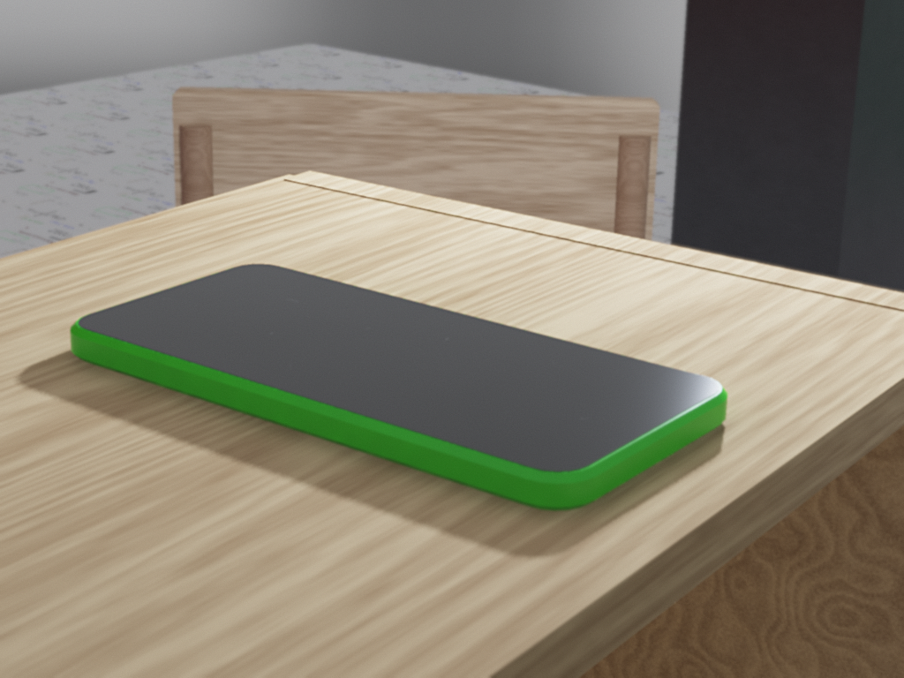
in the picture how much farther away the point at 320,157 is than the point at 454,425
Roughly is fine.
~118 centimetres
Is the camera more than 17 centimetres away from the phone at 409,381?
yes
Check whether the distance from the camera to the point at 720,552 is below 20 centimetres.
no
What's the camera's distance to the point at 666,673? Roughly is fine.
~55 centimetres
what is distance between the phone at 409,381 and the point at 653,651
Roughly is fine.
~19 centimetres
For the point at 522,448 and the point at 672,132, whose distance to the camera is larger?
the point at 672,132
